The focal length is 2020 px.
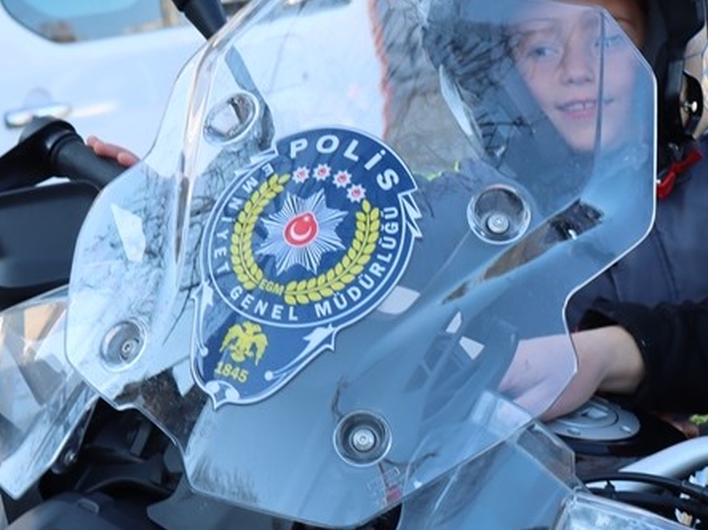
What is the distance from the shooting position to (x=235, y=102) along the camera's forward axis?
178cm

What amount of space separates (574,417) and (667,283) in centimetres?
73

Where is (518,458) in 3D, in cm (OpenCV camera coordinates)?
(13, 15, 156)

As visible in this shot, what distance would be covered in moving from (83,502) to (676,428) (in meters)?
0.66

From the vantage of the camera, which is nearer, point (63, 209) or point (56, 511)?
point (56, 511)

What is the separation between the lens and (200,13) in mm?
2047

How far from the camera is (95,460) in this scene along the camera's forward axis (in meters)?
1.84

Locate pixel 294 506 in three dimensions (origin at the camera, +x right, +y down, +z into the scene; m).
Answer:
(-0.04, 0.18, 1.53)

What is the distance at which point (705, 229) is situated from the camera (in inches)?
105

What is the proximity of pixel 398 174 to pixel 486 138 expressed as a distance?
0.32ft

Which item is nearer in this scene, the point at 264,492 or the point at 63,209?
the point at 264,492

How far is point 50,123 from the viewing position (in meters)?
2.28

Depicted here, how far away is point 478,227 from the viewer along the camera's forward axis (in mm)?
1627

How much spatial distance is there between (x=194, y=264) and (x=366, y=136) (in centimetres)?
18

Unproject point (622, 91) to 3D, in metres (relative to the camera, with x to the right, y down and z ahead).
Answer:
(0.22, -0.15, 1.68)

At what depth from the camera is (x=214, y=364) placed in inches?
62.2

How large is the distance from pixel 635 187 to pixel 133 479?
51cm

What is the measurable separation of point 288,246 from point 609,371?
0.73 m

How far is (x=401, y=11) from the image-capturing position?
1811 millimetres

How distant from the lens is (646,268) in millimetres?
2659
